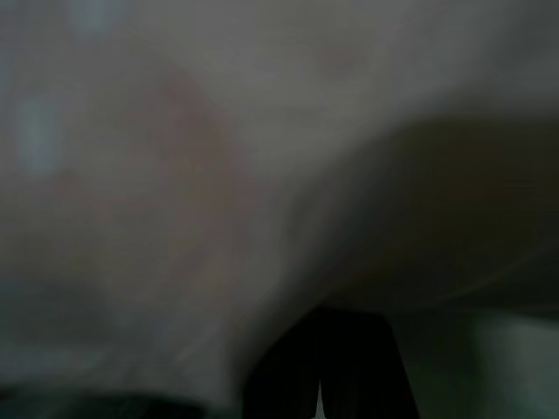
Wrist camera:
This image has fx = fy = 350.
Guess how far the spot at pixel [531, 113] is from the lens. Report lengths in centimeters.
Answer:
Its depth is about 7.8 cm.
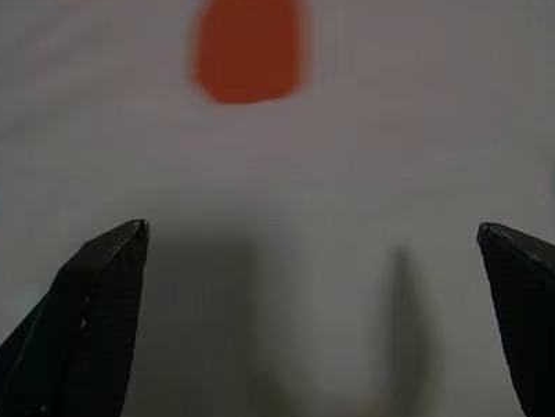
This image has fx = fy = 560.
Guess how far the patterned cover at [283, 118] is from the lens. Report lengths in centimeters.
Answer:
Its depth is about 17.2 cm.
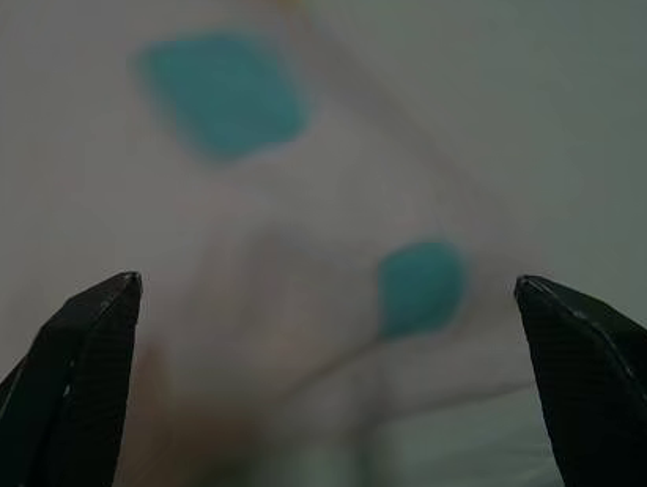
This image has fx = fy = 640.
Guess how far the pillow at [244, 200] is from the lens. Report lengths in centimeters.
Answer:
Its depth is about 18.9 cm.
